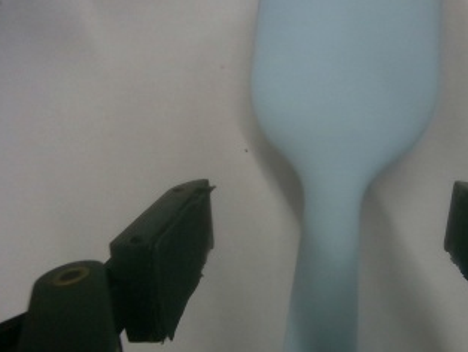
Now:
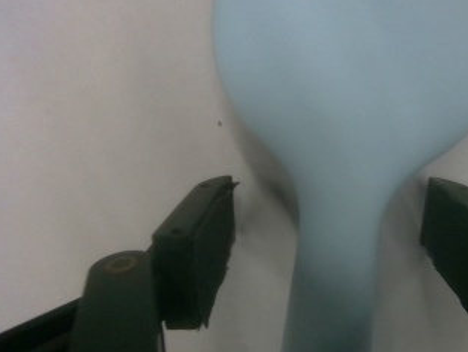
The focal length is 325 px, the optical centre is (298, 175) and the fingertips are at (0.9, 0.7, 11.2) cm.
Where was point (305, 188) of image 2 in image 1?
[309, 181]
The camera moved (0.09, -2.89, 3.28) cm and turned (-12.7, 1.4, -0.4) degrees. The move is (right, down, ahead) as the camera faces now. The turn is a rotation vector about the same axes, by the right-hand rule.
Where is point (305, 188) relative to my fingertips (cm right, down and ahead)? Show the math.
Match in image 1: (309, 181)
Lens distortion: small
Corrected for the turn = (309, 181) rotated by (12.7, -1.4, 0.4) degrees = (301, 108)
Shift in y = 108 - 188 = -80 px
Pixels from centre = 108 - 175 = -67 px
Depth = (focal length * move down - pixels from centre * move ahead) / shift = (325 * (-2.89) - (-67) * 3.28) / (-80) = (-939.25 - (-219.76)) / (-80) = -719.49 / (-80) = 9.0 cm
Right of the camera = (x - centre x) * depth / focal length = (305 - 298) * 9.0 / 325 = 0.2 cm
Down from the camera = (y - centre y) * depth / focal length = (188 - 175) * 9.0 / 325 = 0.4 cm
From the fingertips = (right, down, depth) - fingertips = (0.2, 0.4, 9.0) - (0.9, 0.7, 11.2) = (-0.7, -0.3, -2.2) cm
Between the fingers? yes
